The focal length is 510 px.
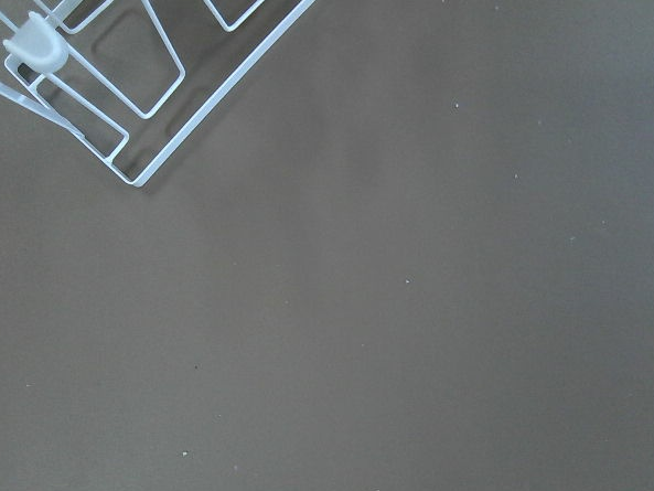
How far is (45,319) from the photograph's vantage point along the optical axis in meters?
0.37

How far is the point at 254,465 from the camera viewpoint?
1.201 ft

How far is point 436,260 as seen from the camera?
37.0 cm

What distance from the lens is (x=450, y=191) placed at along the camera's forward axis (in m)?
0.37

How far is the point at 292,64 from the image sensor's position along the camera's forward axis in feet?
1.23

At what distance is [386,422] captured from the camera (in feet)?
1.20

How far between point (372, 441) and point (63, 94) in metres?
0.34

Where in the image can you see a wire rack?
(131, 82)

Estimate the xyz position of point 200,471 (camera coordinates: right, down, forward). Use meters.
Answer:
(-0.091, 0.163, 0.366)

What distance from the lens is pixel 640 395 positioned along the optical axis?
0.36 meters

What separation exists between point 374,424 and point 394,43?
0.902 ft

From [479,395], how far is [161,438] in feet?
0.76

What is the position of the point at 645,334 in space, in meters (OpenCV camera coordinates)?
(0.226, 0.064, 0.367)

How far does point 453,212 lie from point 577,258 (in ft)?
0.31

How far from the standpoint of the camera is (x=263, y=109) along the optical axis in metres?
0.38
